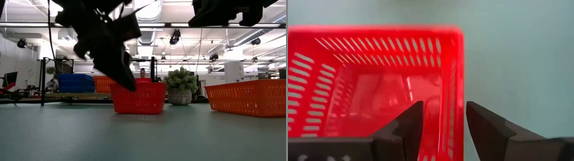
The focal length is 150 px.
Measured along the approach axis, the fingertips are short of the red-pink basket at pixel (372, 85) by 0.057m.
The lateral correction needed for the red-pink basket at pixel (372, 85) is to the left.
